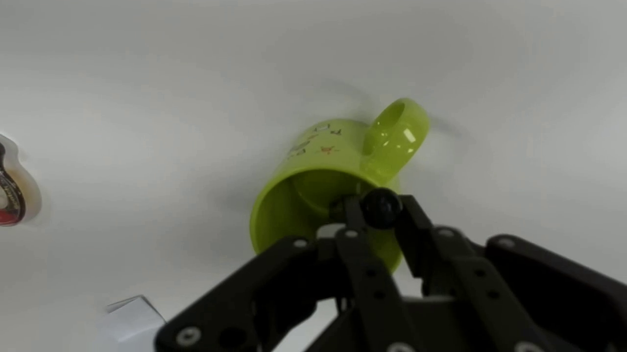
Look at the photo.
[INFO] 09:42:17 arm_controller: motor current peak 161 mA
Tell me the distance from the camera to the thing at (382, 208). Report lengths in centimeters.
15.9 cm.
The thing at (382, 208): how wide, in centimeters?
1.7 cm.
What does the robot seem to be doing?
The gripper is reaching to the mouth of a mug, seemingly to pick it up or put something in it.
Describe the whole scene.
A shiny lime-green mug with small markings on its side sits on a white surface, with a black gripper at its opening. Part of an object with red and black on it shows at the left edge. A small white, paper-like item lies at the lower left.
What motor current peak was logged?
161 mA
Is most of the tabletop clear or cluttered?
Clear
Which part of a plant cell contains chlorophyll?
The chloroplasts
